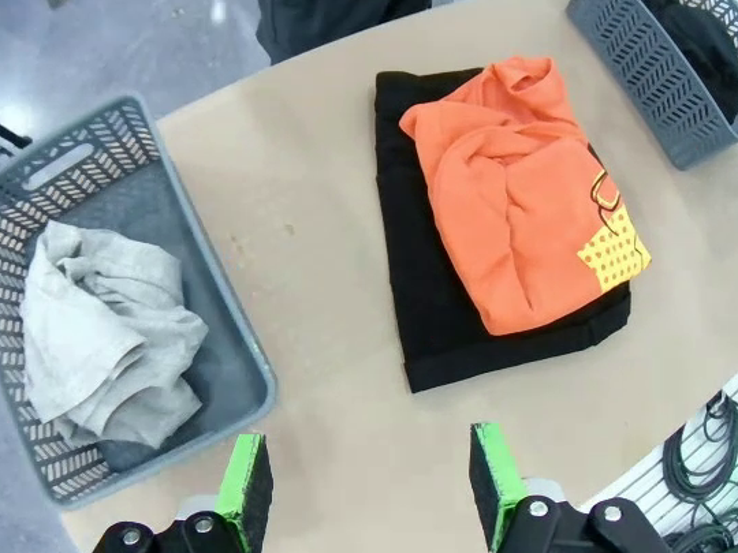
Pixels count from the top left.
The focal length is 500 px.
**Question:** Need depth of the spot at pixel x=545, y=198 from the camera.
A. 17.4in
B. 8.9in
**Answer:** A. 17.4in

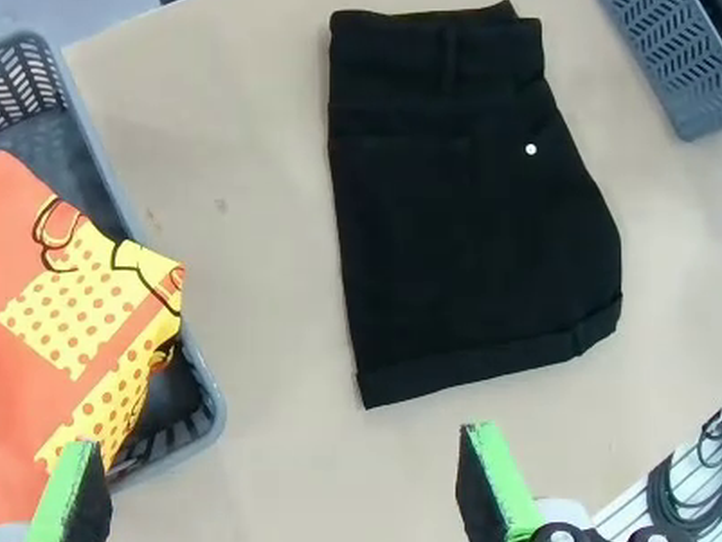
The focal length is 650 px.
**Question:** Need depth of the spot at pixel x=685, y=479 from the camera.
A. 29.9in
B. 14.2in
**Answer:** A. 29.9in

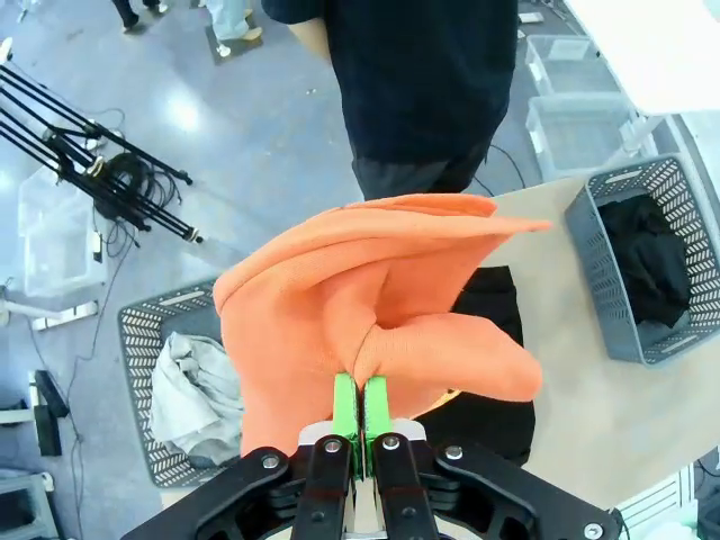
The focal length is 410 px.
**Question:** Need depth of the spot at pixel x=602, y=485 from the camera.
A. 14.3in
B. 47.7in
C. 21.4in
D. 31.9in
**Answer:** C. 21.4in

